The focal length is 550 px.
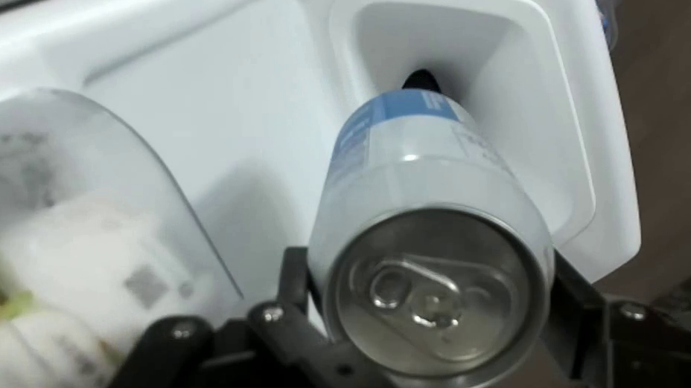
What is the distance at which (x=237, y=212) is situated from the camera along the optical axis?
29.5 cm

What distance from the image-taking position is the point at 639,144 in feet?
5.939

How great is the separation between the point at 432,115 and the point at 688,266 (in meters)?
2.186

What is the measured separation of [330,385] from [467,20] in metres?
0.277

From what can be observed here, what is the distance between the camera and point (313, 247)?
0.498ft

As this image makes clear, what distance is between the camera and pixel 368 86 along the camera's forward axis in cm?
35.8

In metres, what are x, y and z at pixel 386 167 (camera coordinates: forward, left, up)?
(0.153, -0.011, 0.007)

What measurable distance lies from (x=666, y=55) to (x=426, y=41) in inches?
61.10

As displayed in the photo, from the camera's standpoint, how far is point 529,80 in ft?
1.105

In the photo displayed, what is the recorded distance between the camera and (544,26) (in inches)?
12.17

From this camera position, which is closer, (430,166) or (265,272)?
(430,166)

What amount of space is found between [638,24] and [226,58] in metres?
1.605

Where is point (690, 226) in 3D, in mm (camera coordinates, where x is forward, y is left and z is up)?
(1910, -1159, -111)

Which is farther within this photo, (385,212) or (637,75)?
(637,75)

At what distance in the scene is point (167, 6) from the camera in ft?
0.835

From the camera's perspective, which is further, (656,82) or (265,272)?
(656,82)

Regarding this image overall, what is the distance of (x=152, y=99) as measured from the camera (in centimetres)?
25.7
